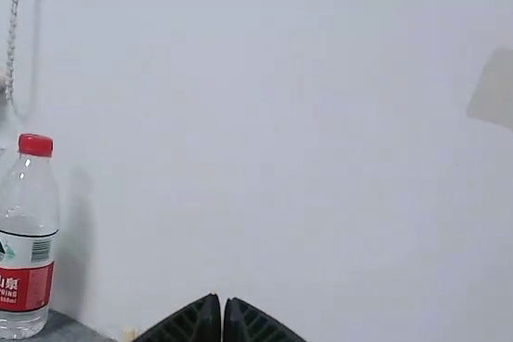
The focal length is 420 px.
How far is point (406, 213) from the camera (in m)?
0.381
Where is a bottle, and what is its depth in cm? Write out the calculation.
Position in the image: (23, 240)
Endpoints: (15, 338), (34, 134)
Size in pixels = √((34 - 15)² + (338 - 134)²) = 205 px
Actual size ≈ 22.3 cm
Depth = focal length × actual size / size in pixels = 420 × 22.3 / 205 = 45.7 cm
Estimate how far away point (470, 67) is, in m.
0.356
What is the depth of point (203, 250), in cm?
47.6
